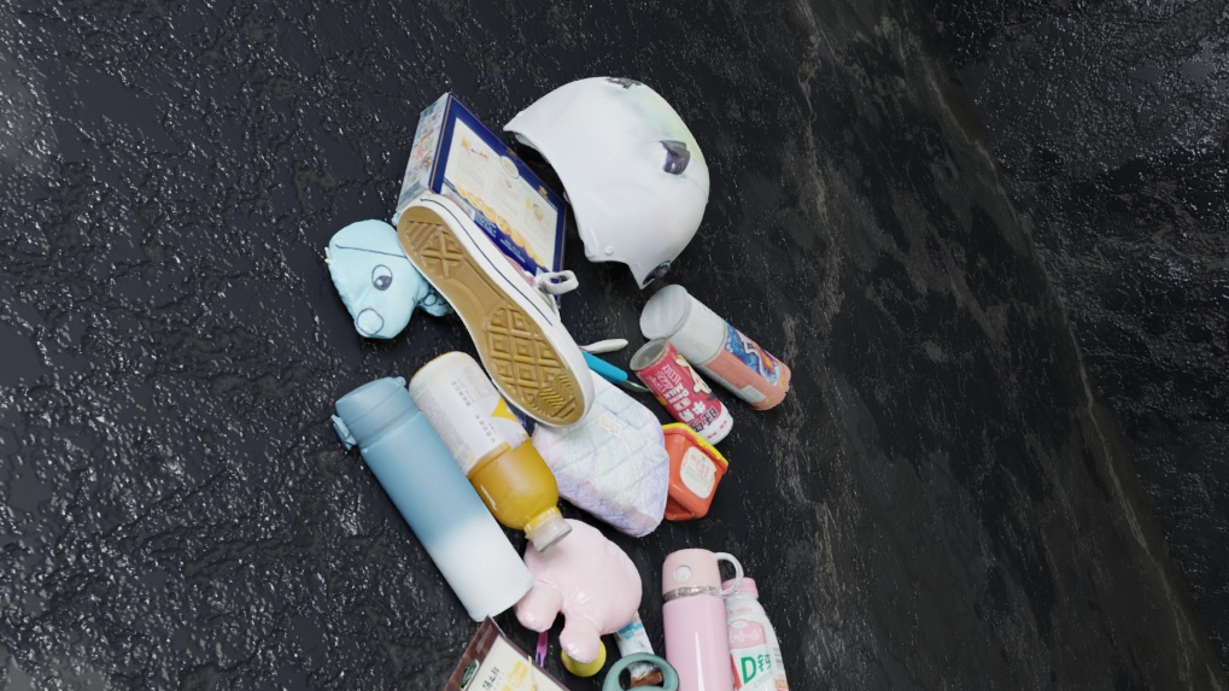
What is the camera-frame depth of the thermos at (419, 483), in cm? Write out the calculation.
Edges: (356, 388), (504, 611)
Actual span parallel to the image plane ≈ 22.4 cm
Span in pixels = sqrt((504 - 356)^2 + (611 - 388)^2) = 268 px
Focal length ≈ 1110 px
Distance from the camera = focal length * actual span / span in pixels = 1110 * 22.4 / 268 = 92.8 cm
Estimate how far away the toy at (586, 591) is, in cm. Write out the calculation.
Edges: (527, 544), (626, 624)
Actual span parallel to the image plane ≈ 11.6 cm
Span in pixels = sqrt((626 - 527)^2 + (624 - 544)^2) = 127 px
Distance from the camera = focal length * actual span / span in pixels = 1110 * 11.6 / 127 = 101.4 cm
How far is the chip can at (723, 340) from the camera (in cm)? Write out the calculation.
Edges: (647, 301), (788, 391)
Actual span parallel to the image plane ≈ 20.3 cm
Span in pixels = sqrt((788 - 647)^2 + (391 - 301)^2) = 167 px
Distance from the camera = focal length * actual span / span in pixels = 1110 * 20.3 / 167 = 134.9 cm
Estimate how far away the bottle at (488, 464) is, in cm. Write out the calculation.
Edges: (432, 360), (558, 541)
Actual span parallel to the image plane ≈ 19.2 cm
Span in pixels = sqrt((558 - 432)^2 + (541 - 360)^2) = 221 px
Distance from the camera = focal length * actual span / span in pixels = 1110 * 19.2 / 221 = 96.4 cm
